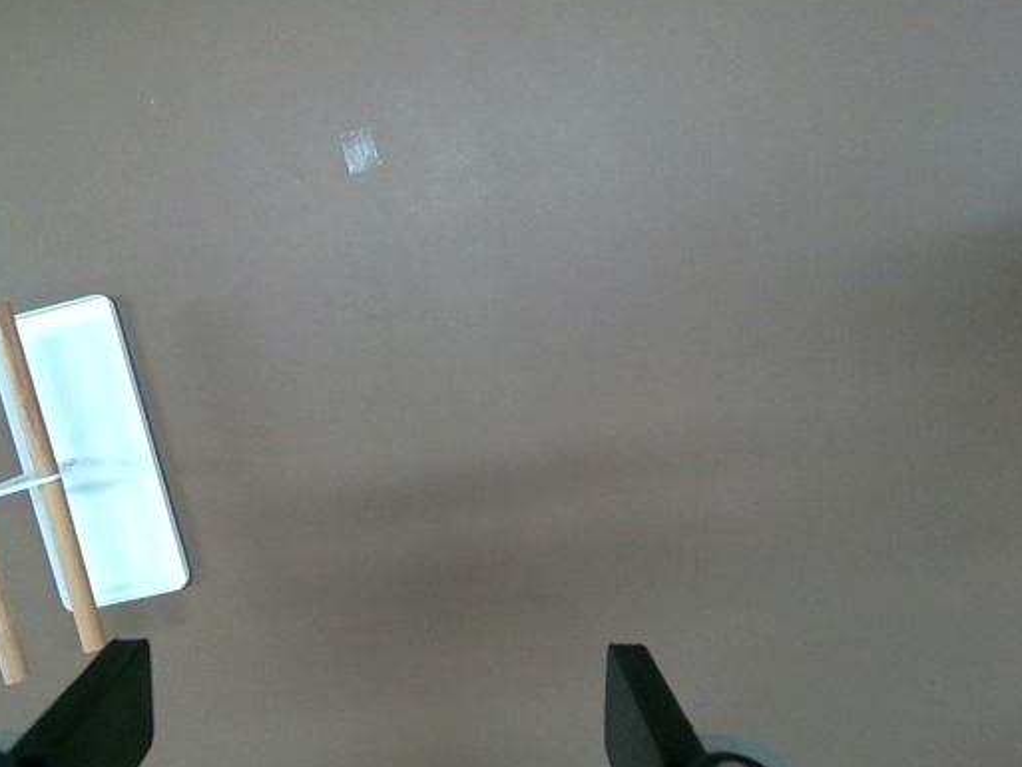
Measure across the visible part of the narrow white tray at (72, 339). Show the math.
True size ≈ 24.1 cm
Edges: (62, 304), (146, 597)
Apparent size = √((146 - 62)² + (597 - 304)²) = 305 px
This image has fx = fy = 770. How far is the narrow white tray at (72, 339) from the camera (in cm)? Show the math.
Depth = focal length · true size / apparent size = 770 · 24.1 / 305 = 60.8 cm
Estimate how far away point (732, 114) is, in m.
0.556
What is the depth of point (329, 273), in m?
0.586
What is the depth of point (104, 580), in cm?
61.7
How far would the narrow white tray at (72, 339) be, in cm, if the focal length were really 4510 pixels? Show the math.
Depth = focal length · true size / apparent size = 4510 · 24.1 / 305 = 356.4 cm
